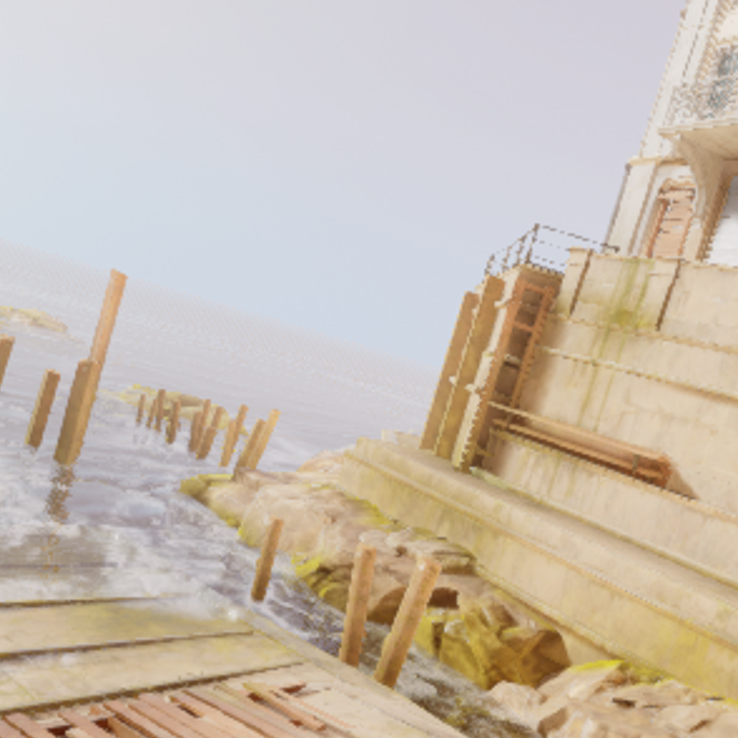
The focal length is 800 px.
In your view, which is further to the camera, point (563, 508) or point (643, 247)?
point (643, 247)

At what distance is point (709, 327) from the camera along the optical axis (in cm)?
1551

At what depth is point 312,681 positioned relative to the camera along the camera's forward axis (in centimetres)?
1129

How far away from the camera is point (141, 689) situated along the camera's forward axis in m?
9.82

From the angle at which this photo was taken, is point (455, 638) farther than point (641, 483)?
No

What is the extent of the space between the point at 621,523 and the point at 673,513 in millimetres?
1181

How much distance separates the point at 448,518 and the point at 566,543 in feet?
10.1

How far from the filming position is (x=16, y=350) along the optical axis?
48.0 meters

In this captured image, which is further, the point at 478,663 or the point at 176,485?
the point at 176,485

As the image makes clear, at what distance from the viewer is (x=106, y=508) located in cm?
2137

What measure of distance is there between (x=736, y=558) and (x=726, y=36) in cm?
1611

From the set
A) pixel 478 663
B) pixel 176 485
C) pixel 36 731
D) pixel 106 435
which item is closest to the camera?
pixel 36 731

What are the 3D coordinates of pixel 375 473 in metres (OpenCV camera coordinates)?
(0.20, 2.61, 19.14)

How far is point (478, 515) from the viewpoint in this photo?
52.8ft

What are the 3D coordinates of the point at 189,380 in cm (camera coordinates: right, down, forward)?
(-1268, 121, 5859)

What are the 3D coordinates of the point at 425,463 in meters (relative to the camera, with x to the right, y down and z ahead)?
(1.37, 2.30, 18.61)

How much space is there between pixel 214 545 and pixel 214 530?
53cm

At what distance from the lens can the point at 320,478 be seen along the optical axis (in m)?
22.7

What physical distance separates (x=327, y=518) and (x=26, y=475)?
9888 millimetres

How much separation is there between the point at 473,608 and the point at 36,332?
4692 cm

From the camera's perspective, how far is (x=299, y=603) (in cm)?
1586

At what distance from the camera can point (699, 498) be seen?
47.9ft

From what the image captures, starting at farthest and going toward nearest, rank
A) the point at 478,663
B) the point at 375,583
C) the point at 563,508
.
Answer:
1. the point at 563,508
2. the point at 375,583
3. the point at 478,663
